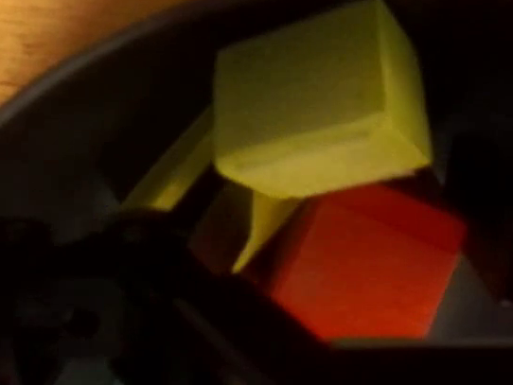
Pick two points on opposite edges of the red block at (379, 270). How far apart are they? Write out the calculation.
Actual span ≈ 3.9 cm
Edges: (301, 206), (435, 316)
Apparent span = √((435 - 301)² + (316 - 206)²) = 173 px
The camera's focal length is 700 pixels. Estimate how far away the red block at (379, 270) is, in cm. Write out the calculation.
Depth = focal length × actual span / apparent span = 700 × 3.9 / 173 = 15.8 cm
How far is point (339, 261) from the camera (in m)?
0.152
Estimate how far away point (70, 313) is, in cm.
11.2
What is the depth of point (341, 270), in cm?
15.3
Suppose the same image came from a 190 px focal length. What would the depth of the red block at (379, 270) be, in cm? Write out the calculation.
Depth = focal length × actual span / apparent span = 190 × 3.9 / 173 = 4.3 cm
